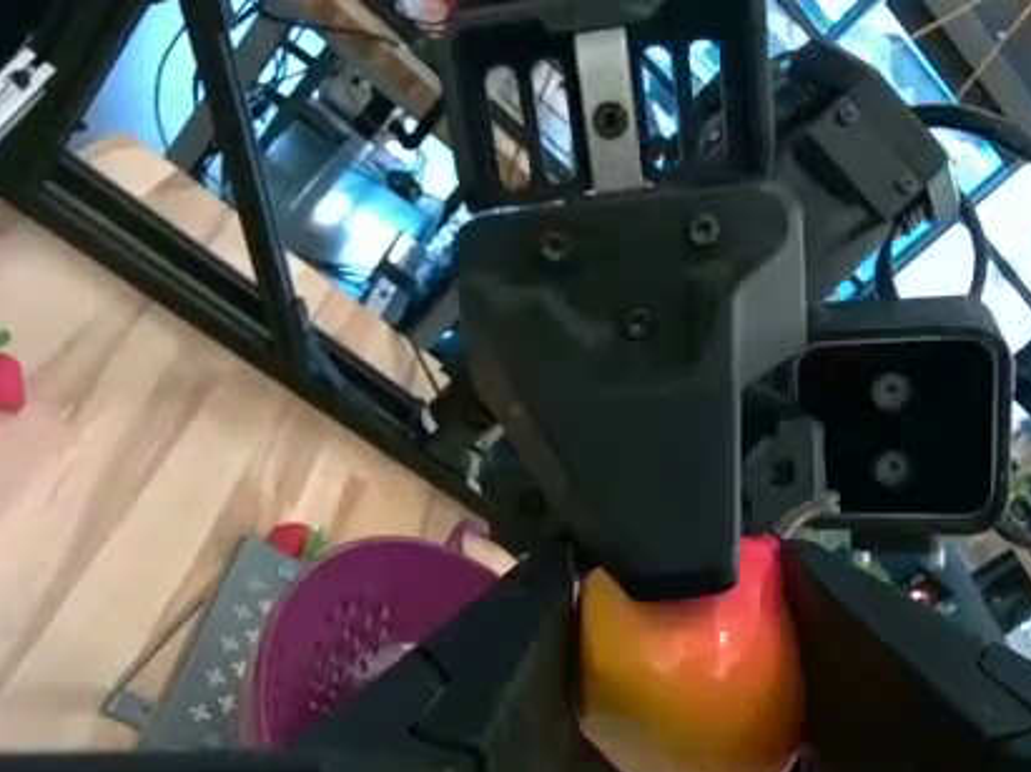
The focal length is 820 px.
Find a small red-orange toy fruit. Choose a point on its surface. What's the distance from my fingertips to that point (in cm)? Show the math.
Where the fingertips would meet: at (695, 585), depth ~ 10.9 cm
Small red-orange toy fruit: at (688, 662), depth ~ 8.9 cm
Forward = object depth - fingertip depth = 8.9 - 10.9 = -2.0 cm
Right of the fingertips ~ -0.3 cm
Down from the fingertips ~ 0.5 cm
Distance = sqrt(forward**2 + right**2 + down**2) = sqrt((-2.0)**2 + (-0.3)**2 + 0.5**2) = 2.1 cm
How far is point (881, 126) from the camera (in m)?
0.219
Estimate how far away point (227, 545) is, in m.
0.512
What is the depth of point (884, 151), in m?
0.220
